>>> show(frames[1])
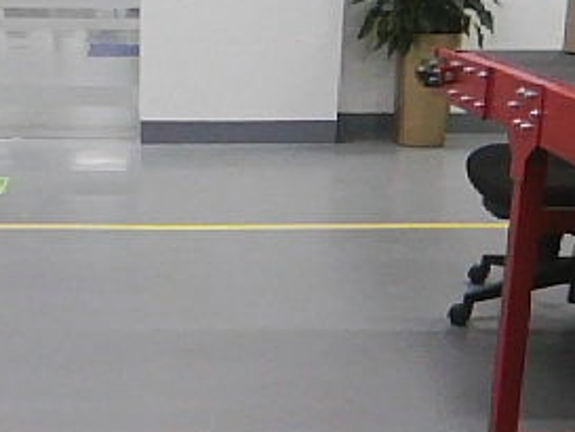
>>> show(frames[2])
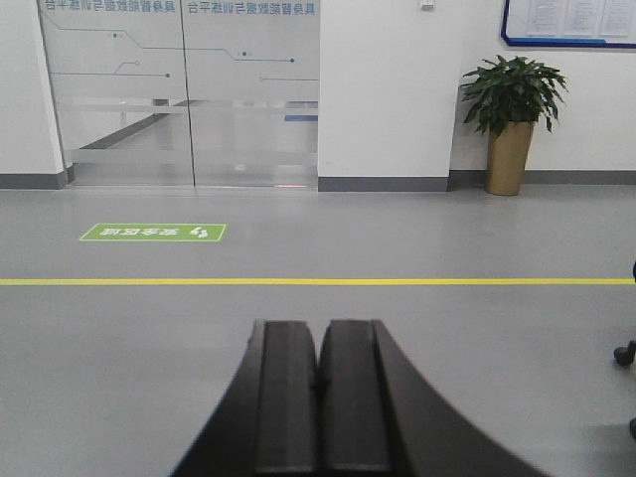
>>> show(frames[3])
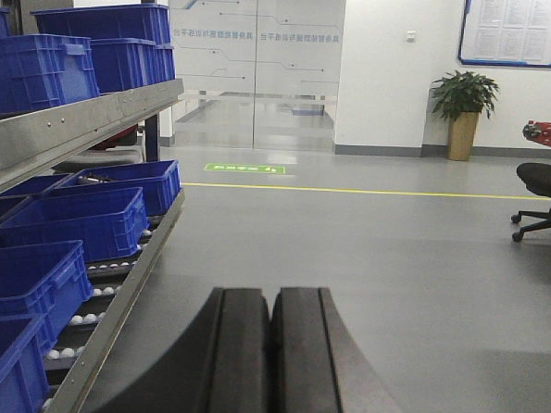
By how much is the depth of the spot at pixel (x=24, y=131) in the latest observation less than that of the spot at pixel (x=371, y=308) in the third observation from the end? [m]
2.14 meters

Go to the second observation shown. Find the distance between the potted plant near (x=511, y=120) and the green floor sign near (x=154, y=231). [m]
approx. 2.38 meters

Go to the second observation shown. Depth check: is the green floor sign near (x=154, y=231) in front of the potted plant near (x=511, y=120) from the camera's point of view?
yes

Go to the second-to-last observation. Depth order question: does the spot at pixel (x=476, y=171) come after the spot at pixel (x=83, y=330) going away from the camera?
yes

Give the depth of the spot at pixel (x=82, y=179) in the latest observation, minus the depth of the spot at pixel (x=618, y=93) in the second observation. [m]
-1.50 meters

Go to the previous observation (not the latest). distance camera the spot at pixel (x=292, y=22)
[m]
approx. 3.20 meters

